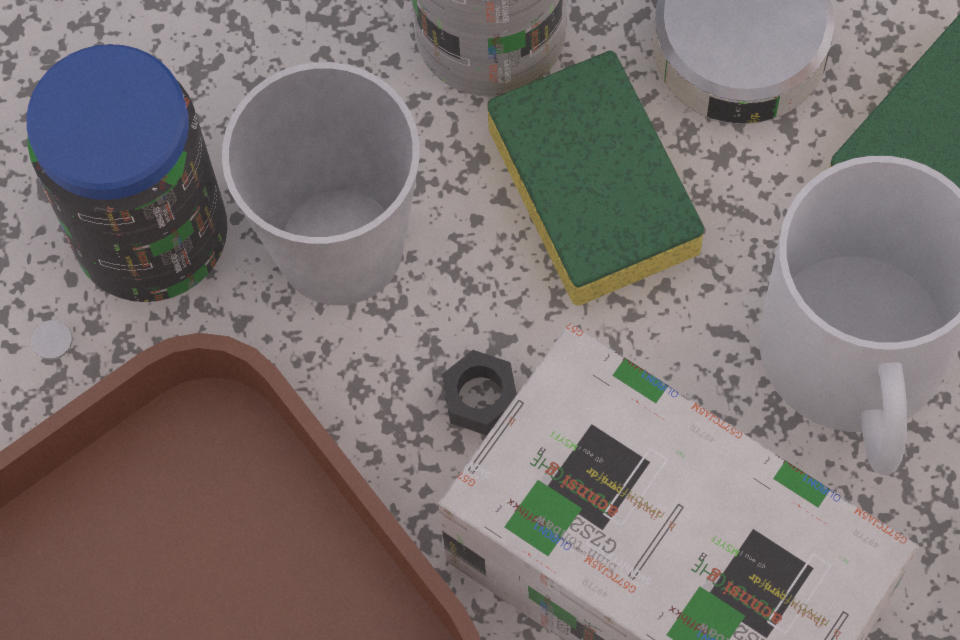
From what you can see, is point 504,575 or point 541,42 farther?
point 541,42

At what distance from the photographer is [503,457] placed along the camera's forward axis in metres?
1.084

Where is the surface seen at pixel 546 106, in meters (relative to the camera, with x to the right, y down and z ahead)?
(0.031, -0.100, 1.212)

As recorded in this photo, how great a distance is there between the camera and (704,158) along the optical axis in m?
1.234

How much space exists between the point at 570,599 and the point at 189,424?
21.8 cm

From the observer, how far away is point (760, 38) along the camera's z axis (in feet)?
3.992

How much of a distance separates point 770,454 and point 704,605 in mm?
71

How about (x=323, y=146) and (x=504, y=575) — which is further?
(x=323, y=146)

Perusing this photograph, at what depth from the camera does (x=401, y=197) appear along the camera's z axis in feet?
3.647

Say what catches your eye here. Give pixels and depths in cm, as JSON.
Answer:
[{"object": "cup", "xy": [325, 177], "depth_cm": 121.7}, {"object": "jar", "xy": [127, 172], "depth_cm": 109.1}]

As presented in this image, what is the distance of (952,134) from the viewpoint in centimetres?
120.0

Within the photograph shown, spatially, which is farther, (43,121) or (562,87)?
(562,87)

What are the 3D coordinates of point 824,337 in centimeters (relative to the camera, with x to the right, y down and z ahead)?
(14.6, 0.7, 108.9)

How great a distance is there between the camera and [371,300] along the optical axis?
1.214 metres

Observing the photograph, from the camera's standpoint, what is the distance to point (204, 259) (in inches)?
47.16

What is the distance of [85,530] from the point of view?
1175mm

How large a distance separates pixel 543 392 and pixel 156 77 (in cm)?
21.4

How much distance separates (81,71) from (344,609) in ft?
0.874
